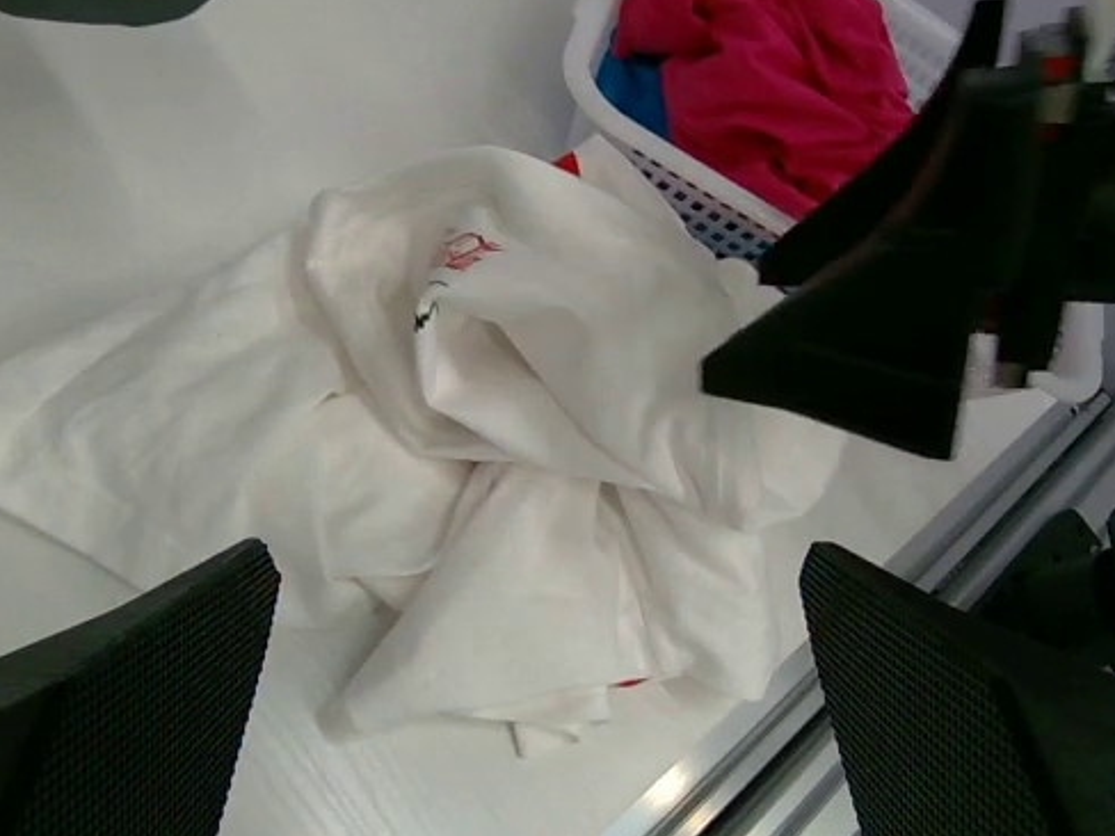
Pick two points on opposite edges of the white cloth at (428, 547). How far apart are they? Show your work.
True size: about 25.5 cm
Edges: (267, 242), (534, 747)
Size in pixels = sqrt((534 - 267)^2 + (747 - 242)^2) = 571 px
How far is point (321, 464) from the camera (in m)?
0.363
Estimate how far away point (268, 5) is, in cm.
49.4
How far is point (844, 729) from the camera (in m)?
0.129
